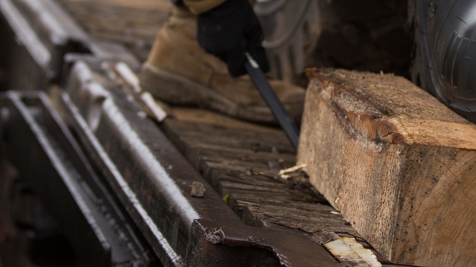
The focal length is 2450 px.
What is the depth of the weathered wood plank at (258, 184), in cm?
342.8
